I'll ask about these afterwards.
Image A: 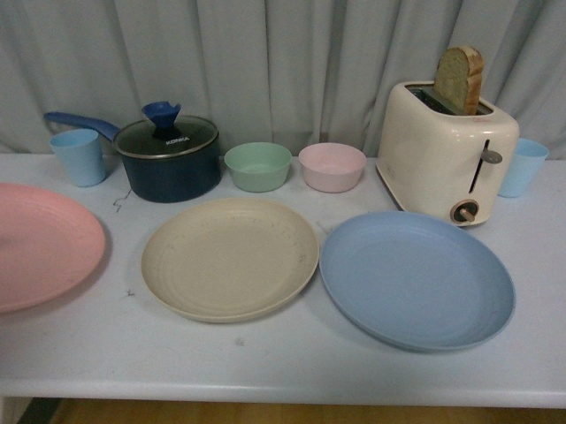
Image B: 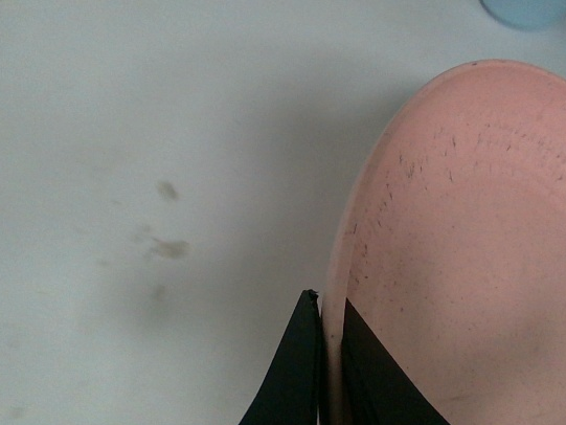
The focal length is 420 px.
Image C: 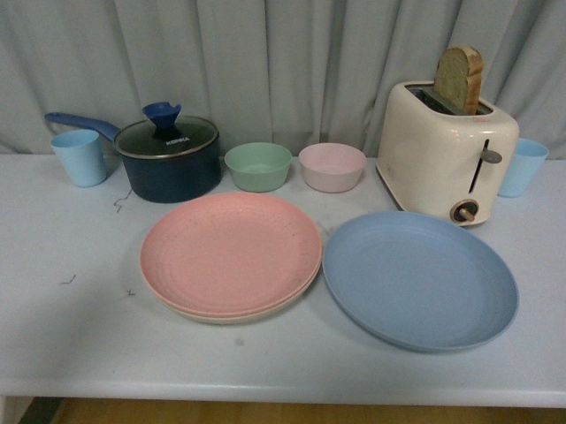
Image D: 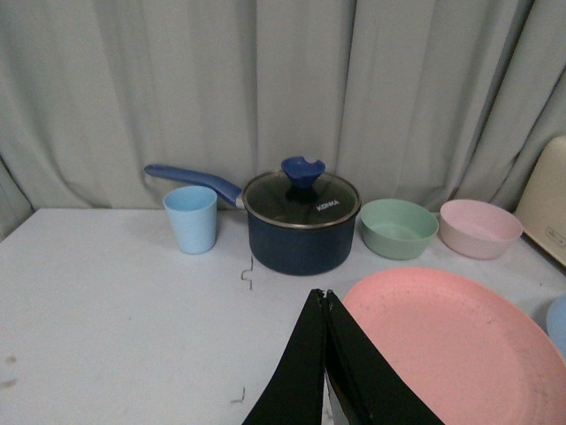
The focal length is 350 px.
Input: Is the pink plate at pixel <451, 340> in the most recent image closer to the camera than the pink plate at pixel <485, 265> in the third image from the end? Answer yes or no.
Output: no
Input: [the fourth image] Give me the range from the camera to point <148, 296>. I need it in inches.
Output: 18.0 inches
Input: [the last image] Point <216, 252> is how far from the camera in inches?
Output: 21.1 inches
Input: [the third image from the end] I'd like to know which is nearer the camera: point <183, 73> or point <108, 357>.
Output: point <108, 357>
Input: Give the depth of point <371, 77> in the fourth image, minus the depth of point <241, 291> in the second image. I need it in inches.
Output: 11.2 inches
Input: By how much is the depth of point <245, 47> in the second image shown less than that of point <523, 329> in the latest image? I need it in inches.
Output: 5.4 inches
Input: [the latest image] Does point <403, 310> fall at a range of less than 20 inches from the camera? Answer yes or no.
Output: yes
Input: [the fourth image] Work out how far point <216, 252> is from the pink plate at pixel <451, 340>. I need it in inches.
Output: 13.1 inches
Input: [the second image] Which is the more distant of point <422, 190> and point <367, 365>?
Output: point <422, 190>
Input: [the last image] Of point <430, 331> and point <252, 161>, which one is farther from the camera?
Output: point <252, 161>
